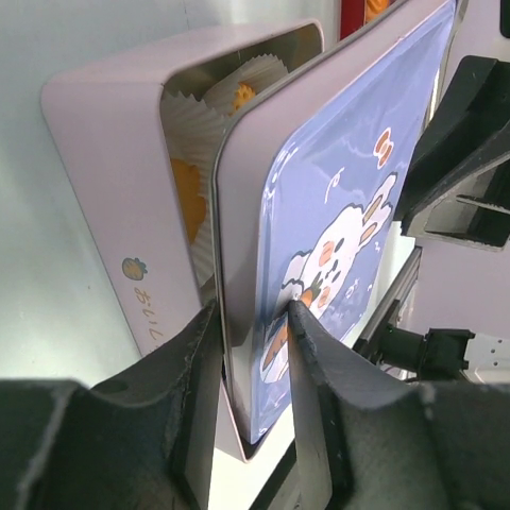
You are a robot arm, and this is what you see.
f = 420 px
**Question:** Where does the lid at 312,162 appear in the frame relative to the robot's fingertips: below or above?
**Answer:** In the frame, the lid at 312,162 is above the robot's fingertips.

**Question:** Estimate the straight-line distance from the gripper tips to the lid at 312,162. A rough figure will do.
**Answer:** Something like 0.06 m.

